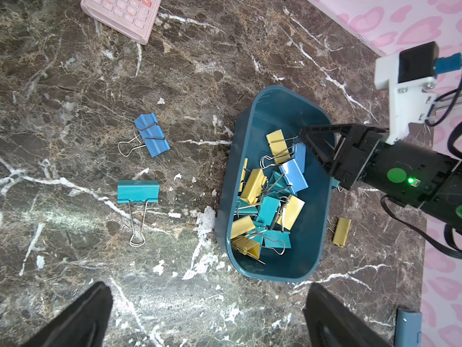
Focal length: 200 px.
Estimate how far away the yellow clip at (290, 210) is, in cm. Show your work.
Physical size ~ 4.9 cm
Edge pixels: (283, 226), (297, 198)
Size in pixels = sqrt((297 - 283)**2 + (226 - 198)**2) = 31 px
Depth = focal length * physical size / size in pixels = 200 * 4.9 / 31 = 31.6 cm
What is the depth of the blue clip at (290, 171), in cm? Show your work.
Physical size ~ 5.0 cm
Edge pixels: (286, 162), (300, 190)
Size in pixels = sqrt((300 - 286)**2 + (190 - 162)**2) = 31 px
Depth = focal length * physical size / size in pixels = 200 * 5.0 / 31 = 32.3 cm
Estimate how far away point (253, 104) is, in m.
0.26
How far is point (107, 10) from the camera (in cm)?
24.8
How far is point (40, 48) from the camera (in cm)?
23.5
